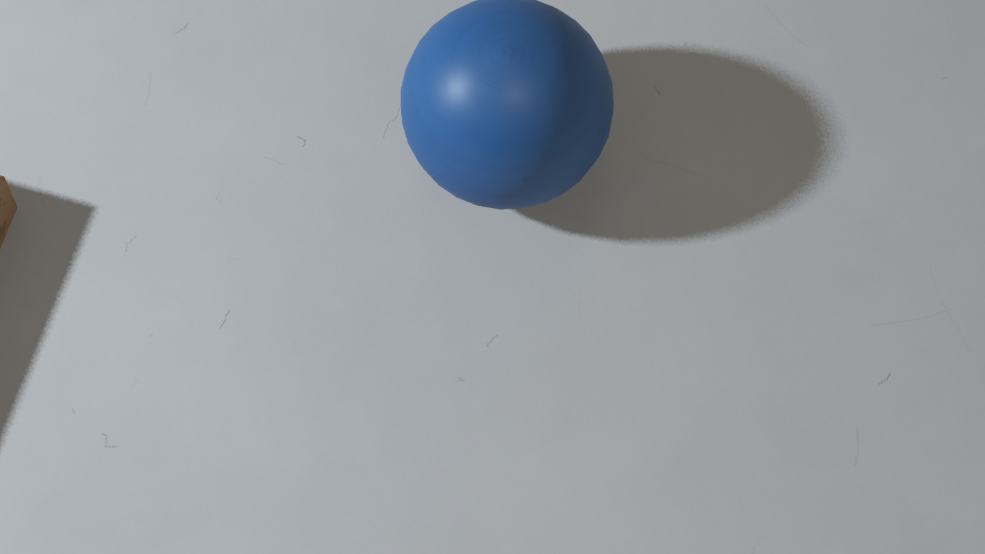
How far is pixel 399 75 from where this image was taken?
0.717m

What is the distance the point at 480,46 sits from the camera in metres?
0.657

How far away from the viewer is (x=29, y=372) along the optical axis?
683 mm

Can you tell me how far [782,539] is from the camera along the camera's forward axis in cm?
66.3

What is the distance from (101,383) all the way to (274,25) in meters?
0.116

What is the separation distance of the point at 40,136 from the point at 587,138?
0.514 feet

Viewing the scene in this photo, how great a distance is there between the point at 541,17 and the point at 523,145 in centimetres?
3.5

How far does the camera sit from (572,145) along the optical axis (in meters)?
0.662

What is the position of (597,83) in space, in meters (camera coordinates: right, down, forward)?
(0.027, -0.050, 0.666)

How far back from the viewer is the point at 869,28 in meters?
0.722

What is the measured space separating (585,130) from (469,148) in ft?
0.101

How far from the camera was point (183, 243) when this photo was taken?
2.288ft

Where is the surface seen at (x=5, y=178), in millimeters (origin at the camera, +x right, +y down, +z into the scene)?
(-130, -26, 685)

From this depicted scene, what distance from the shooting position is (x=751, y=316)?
68.8cm
